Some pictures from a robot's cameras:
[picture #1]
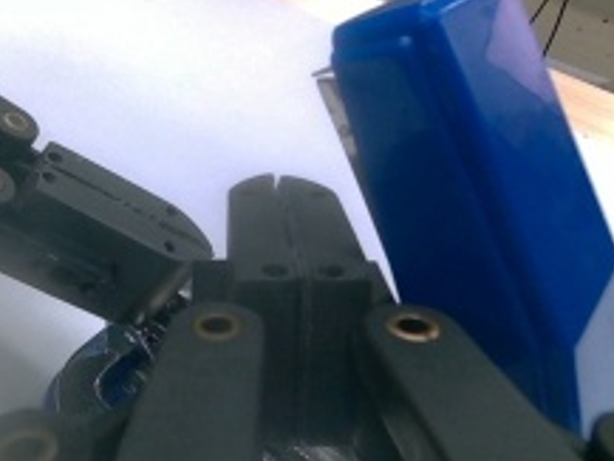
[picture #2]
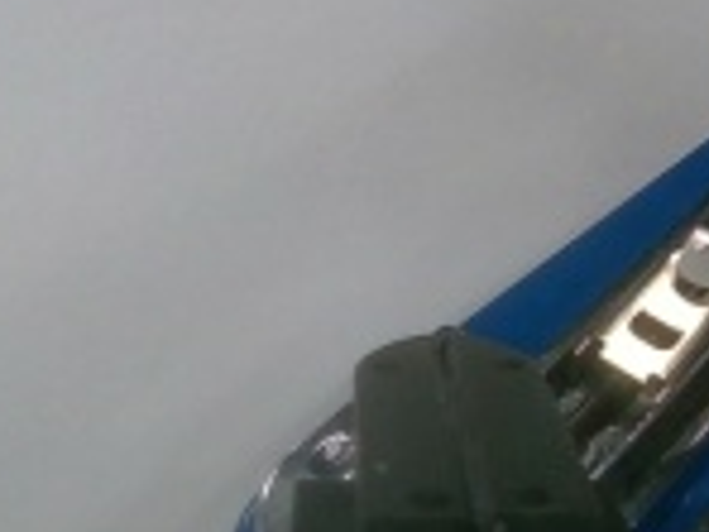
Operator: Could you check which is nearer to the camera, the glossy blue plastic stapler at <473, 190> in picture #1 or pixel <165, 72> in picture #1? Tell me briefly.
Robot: The closer one is the glossy blue plastic stapler at <473, 190> in picture #1.
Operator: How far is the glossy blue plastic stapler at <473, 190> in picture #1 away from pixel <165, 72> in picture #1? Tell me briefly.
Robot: They're about 8.5 inches apart.
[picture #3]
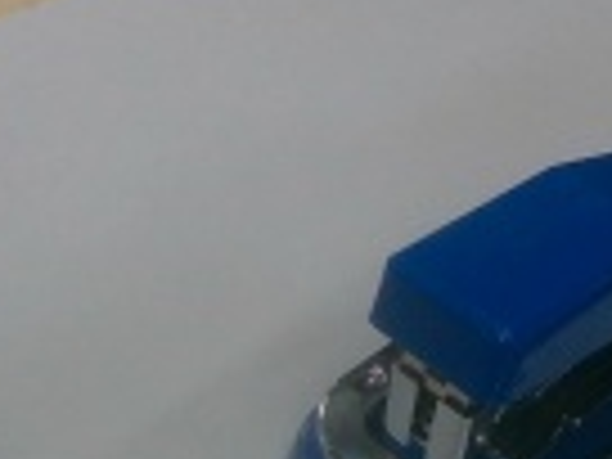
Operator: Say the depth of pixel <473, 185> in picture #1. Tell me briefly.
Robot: Around 2.8 inches.
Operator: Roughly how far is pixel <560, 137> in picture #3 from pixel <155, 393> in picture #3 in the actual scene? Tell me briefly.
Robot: Somewhere around 5.4 inches.
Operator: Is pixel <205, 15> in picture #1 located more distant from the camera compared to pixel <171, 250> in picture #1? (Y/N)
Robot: Y
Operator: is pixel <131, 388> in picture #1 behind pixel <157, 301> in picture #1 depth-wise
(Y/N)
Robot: Y
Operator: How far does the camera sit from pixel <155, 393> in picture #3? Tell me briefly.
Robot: That's 7.6 inches.
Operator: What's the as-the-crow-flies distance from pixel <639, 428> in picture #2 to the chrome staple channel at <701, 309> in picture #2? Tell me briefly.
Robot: That's roughly 1.4 inches.
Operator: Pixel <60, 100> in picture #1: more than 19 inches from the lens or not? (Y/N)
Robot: N
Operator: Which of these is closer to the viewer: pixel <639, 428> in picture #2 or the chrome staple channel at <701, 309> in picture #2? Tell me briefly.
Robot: Pixel <639, 428> in picture #2 is nearer.
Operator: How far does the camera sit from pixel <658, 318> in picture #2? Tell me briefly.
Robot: The depth is 5.1 inches.
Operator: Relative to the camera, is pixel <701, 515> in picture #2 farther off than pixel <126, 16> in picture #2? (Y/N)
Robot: N
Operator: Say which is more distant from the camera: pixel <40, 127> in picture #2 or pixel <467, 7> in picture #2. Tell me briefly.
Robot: My answer is pixel <467, 7> in picture #2.
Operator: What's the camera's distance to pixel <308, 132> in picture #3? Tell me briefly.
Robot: About 10.5 inches from the camera.
